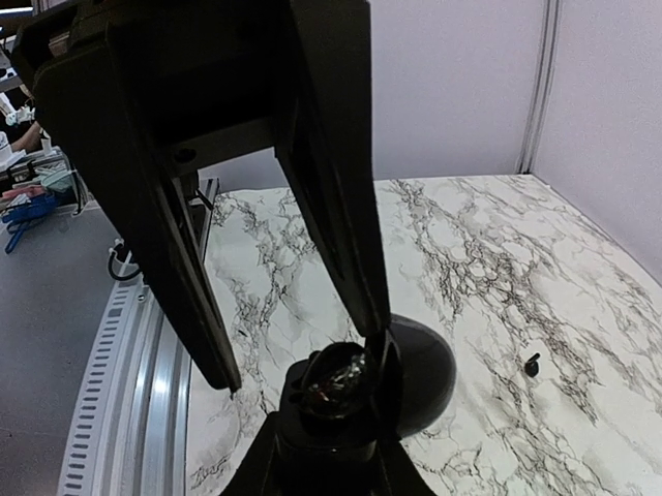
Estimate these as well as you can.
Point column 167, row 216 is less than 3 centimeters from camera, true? no
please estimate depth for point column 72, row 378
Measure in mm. 304 millimeters
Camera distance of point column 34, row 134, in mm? 853 millimeters
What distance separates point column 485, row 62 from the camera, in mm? 644 millimeters
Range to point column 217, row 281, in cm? 44.0 centimeters
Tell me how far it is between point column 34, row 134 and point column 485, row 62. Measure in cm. 130.0 centimeters
